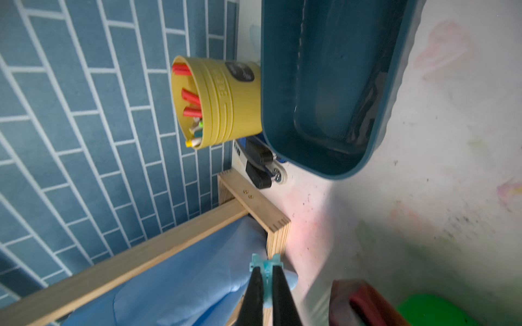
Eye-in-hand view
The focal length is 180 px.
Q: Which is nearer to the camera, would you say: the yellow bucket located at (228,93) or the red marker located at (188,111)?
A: The yellow bucket
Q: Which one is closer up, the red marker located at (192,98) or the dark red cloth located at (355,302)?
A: The dark red cloth
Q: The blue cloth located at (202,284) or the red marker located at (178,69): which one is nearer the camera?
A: The red marker
